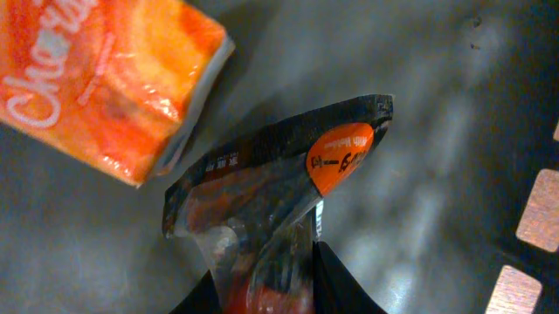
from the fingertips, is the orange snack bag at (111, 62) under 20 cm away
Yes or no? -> yes
